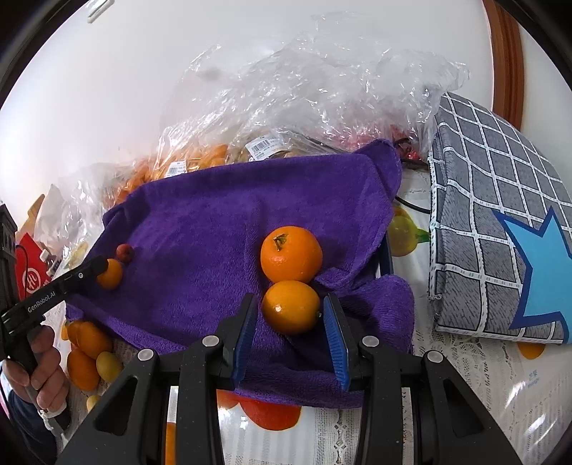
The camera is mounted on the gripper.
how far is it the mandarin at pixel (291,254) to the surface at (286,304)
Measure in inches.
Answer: 1.3
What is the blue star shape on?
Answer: The grey checked fabric item
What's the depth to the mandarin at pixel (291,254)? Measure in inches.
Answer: 5.4
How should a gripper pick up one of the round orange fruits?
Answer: Close the jaws gently around its sides so the soft fruit isn't squashed or bruised.
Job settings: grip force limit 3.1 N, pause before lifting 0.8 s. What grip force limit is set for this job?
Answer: The grip force limit is 3.1 N.
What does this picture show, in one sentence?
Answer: A gripper reaches toward round orange fruit in a purple cloth-lined container, with clear plastic bags of produce behind it and a grey checked fabric item with a blue star on the right.
